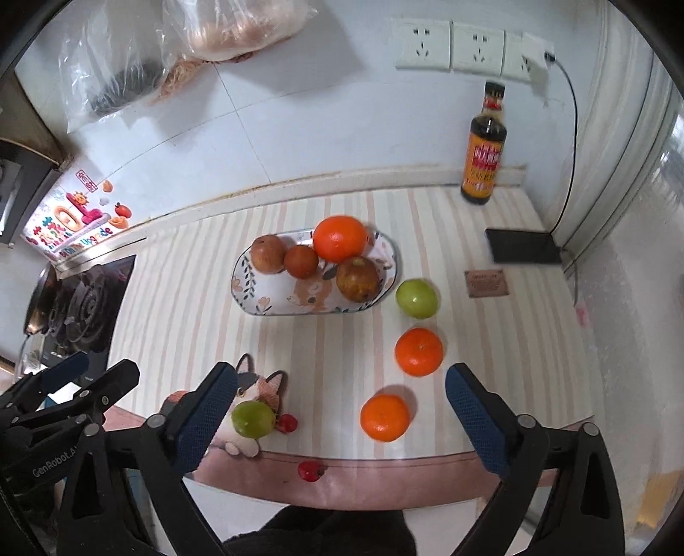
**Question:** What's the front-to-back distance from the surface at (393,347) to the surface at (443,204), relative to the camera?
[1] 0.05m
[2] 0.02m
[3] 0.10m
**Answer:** [3]

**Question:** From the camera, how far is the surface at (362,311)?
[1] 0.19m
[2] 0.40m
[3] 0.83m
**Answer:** [2]

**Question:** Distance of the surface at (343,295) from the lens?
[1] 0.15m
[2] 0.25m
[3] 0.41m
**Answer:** [3]

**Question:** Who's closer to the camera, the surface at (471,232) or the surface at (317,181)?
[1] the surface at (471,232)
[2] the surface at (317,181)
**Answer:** [1]

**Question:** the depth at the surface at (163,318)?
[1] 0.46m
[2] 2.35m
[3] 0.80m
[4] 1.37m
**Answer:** [1]

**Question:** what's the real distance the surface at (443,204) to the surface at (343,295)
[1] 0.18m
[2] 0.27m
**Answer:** [2]

